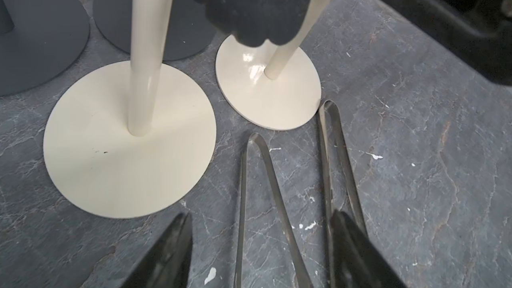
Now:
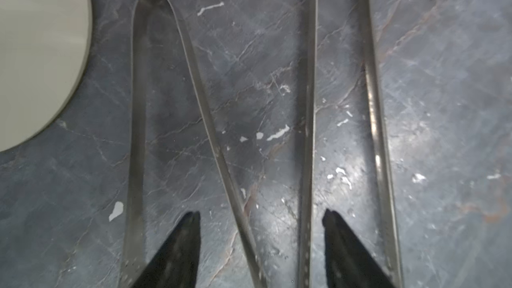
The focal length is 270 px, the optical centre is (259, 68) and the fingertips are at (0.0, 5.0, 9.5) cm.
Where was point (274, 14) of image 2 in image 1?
[304, 158]
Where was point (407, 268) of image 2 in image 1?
out of view
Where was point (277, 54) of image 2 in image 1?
[307, 179]
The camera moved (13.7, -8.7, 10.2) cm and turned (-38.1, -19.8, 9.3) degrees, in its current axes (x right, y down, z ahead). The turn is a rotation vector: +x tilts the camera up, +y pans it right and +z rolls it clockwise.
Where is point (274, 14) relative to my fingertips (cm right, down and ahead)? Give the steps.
In image 1: (304, 158)
Lens distortion: small
Without the rotation = (304, 158) rotated by (38.1, 19.8, -9.3) degrees = (416, -49)
Disparity in x = 416 - 274 = 142 px
Pixels from centre = 416 - 259 = 157 px
Depth = (focal length * move right - pixels from centre * move ahead) / disparity = (270 * 13.7 - 157 * 10.2) / 142 = (3699 - 1601.4) / 142 = 2097.6 / 142 = 14.8 cm
Right of the camera ≈ 0.8 cm
Down from the camera ≈ -2.8 cm
From the fingertips = (right, down, depth) - fingertips = (0.8, -2.8, 14.8) - (0.0, 5.0, 9.5) = (0.8, -7.8, 5.3) cm
Would the fingertips close on that exact spot? no
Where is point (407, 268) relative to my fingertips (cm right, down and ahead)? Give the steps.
In image 1: out of view, so can't triangulate
Depth by eye ≈ 14.6 cm
Right of the camera ≈ 8.0 cm
Down from the camera ≈ 10.1 cm
From the fingertips = (right, down, depth) - fingertips = (8.0, 10.1, 14.6) - (0.0, 5.0, 9.5) = (8.0, 5.1, 5.1) cm
Would the fingertips close on that exact spot? no
